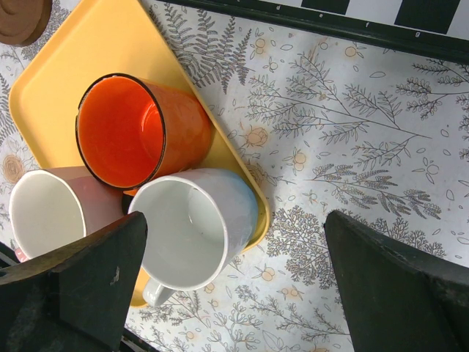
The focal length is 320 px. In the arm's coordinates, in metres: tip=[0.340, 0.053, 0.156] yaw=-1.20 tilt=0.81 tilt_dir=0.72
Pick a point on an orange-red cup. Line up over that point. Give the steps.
Orange-red cup: pixel (142, 127)
Spot straight below the gripper: (294, 179)
Error right in the image ≈ -0.153 m
Error up in the image ≈ 0.050 m
Image right, in the arm's axes = (cos(yaw), sin(yaw)) = (cos(-1.20), sin(-1.20)) = (0.362, -0.932)
Image up, in the arm's axes = (-sin(yaw), cos(yaw)) = (0.932, 0.362)
Move = error right × image right + error up × image up = -0.153 × (0.362, -0.932) + 0.050 × (0.932, 0.362) = (-0.009, 0.161) m
Target = tip + move = (0.340, 0.053) + (-0.009, 0.161) = (0.331, 0.214) m
Distance to move = √((-0.009)² + 0.161²) = 0.161 m
Lined up before moving (within 0.02 m)? 0.161 ≥ 0.02, so no
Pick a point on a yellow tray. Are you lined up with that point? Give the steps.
Yellow tray: pixel (105, 40)
Spot straight below the gripper: (294, 179)
Error right in the image ≈ -0.202 m
Error up in the image ≈ 0.143 m
Image right, in the arm's axes = (cos(yaw), sin(yaw)) = (cos(-1.20), sin(-1.20)) = (0.362, -0.932)
Image up, in the arm's axes = (-sin(yaw), cos(yaw)) = (0.932, 0.362)
Move = error right × image right + error up × image up = -0.202 × (0.362, -0.932) + 0.143 × (0.932, 0.362) = (0.060, 0.240) m
Target = tip + move = (0.340, 0.053) + (0.060, 0.240) = (0.400, 0.293) m
Distance to move = √(0.060² + 0.240²) = 0.247 m
Lined up (within 0.02 m)? 0.247 ≥ 0.02, so no
